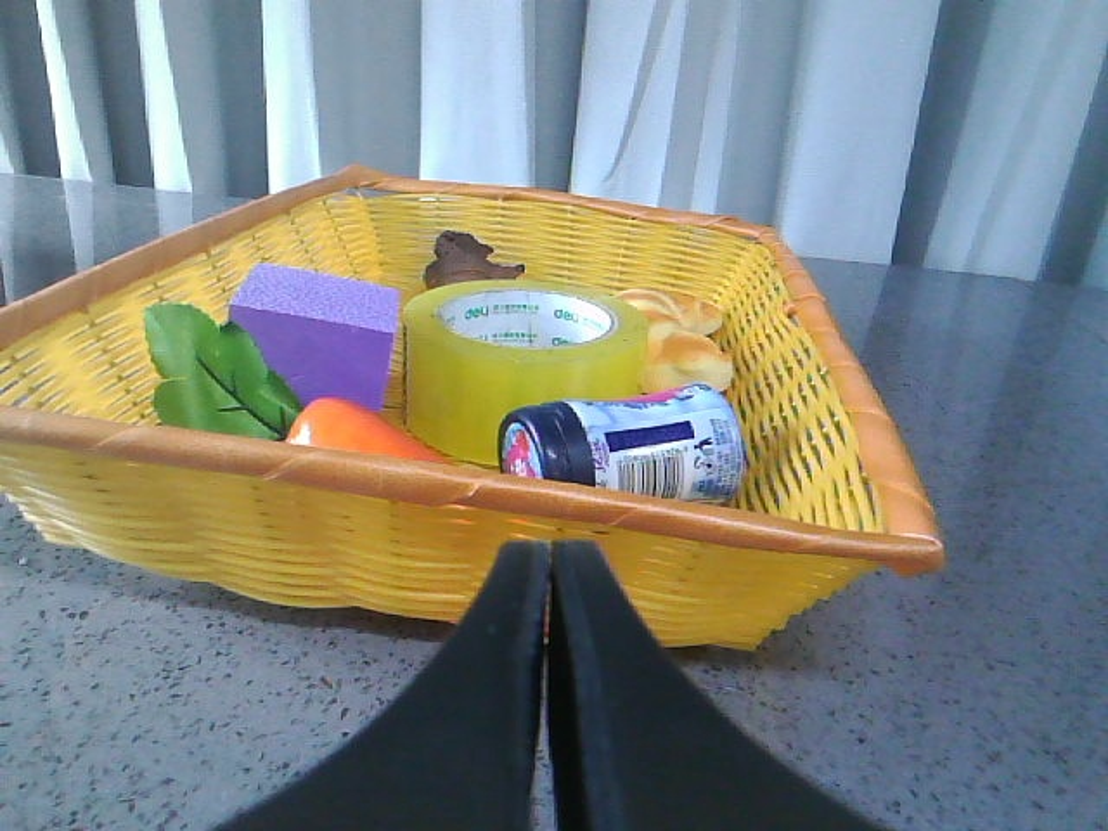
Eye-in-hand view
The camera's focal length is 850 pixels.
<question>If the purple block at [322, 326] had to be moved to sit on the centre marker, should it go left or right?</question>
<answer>right</answer>
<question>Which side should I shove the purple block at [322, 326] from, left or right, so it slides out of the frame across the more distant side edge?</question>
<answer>left</answer>
